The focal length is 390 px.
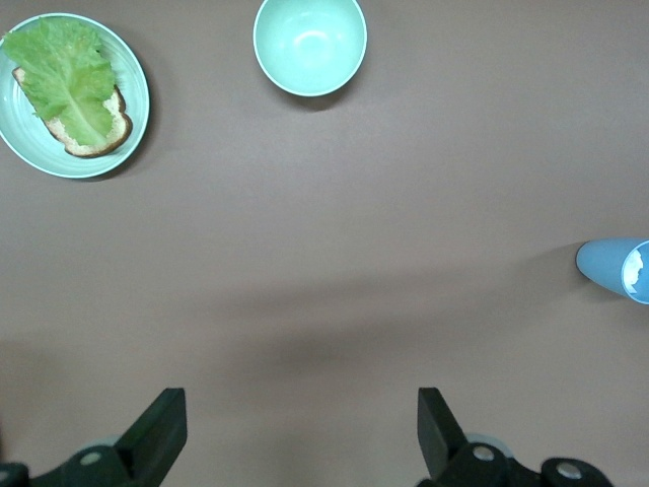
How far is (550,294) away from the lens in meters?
0.558

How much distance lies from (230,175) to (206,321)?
0.677 feet

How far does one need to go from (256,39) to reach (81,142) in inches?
9.95

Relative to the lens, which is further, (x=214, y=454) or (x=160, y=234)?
(x=214, y=454)

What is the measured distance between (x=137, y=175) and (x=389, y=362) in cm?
43.4

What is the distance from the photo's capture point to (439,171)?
20.82 inches

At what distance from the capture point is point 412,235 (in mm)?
541

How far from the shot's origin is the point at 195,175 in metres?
0.522

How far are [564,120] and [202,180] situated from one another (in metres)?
0.491

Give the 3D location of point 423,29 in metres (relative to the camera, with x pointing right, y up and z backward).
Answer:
(0.123, 0.279, -0.500)

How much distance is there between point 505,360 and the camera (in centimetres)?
57.1

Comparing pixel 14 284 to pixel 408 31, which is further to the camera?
pixel 14 284

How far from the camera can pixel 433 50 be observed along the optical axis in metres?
0.505

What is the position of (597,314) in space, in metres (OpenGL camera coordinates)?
(0.391, -0.096, -0.564)

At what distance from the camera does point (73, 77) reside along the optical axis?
0.475 metres

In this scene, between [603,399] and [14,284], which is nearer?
[14,284]

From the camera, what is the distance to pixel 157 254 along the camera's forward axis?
0.537 meters
